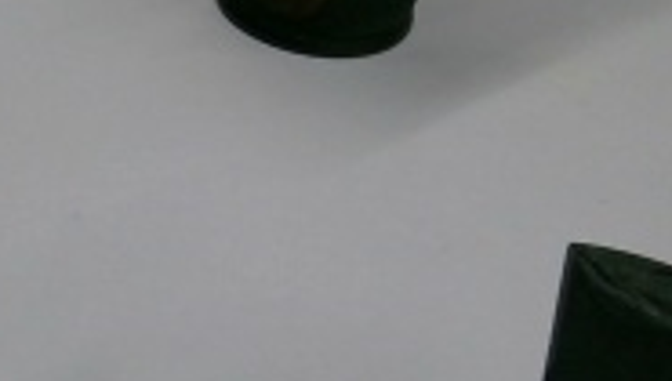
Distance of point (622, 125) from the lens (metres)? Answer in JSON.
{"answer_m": 0.326}

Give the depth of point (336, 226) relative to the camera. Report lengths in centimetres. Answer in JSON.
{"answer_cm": 24.8}

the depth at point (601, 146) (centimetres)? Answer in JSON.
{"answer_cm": 31.2}

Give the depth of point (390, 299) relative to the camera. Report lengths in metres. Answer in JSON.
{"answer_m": 0.230}

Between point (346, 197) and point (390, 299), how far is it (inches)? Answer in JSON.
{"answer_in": 1.7}

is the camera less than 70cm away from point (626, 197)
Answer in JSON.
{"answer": true}

